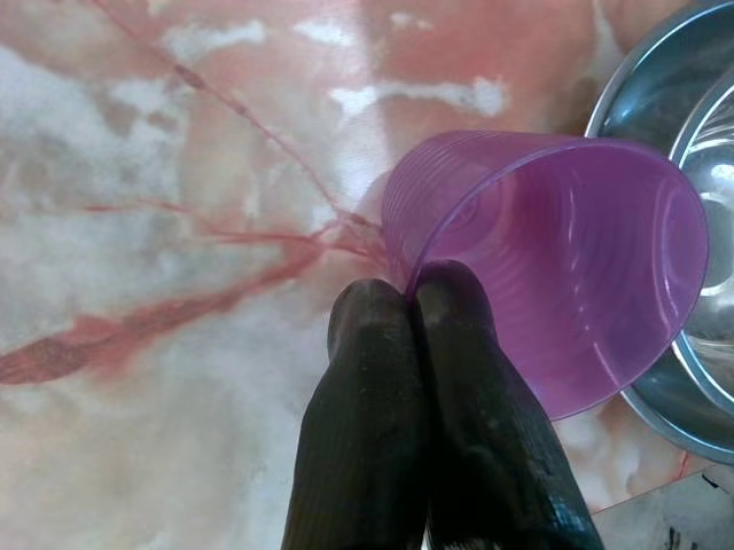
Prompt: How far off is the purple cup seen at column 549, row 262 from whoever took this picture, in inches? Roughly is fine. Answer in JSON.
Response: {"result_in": 6}

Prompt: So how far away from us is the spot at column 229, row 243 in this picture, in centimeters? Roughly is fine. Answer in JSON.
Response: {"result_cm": 18}

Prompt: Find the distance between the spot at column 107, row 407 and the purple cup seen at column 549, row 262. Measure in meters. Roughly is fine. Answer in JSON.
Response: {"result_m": 0.18}

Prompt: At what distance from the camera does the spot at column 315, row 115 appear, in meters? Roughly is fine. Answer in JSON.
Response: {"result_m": 0.18}

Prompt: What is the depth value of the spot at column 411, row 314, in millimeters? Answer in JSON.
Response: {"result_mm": 88}

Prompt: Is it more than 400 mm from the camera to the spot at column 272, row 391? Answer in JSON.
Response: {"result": false}

